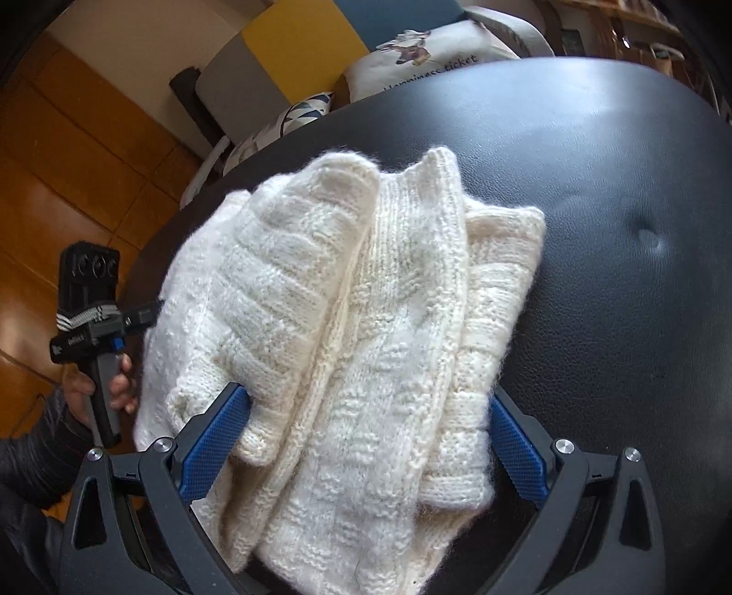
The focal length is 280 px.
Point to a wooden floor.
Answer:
(60, 151)

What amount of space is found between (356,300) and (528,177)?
14.3 centimetres

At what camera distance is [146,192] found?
3.747ft

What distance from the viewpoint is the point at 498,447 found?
83 mm

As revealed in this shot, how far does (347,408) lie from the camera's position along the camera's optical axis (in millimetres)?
105

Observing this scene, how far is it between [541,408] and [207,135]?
1.595m

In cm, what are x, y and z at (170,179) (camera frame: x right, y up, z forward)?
(-114.1, 76.2, 128.2)

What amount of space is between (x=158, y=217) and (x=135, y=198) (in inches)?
7.64

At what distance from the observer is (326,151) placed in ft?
1.018

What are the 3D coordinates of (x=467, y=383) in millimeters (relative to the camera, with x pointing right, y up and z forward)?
(39, -28, 94)

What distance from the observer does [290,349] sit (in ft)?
0.340

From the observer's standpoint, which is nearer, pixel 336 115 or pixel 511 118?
pixel 511 118

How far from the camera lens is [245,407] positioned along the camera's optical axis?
10.3 cm

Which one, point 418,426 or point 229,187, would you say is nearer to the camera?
point 418,426

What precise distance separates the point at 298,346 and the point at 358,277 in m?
0.043

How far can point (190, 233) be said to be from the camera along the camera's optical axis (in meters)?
0.498

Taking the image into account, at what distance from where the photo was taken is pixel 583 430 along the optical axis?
0.083m

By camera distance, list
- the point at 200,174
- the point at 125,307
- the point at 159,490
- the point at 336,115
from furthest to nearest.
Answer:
1. the point at 200,174
2. the point at 125,307
3. the point at 336,115
4. the point at 159,490
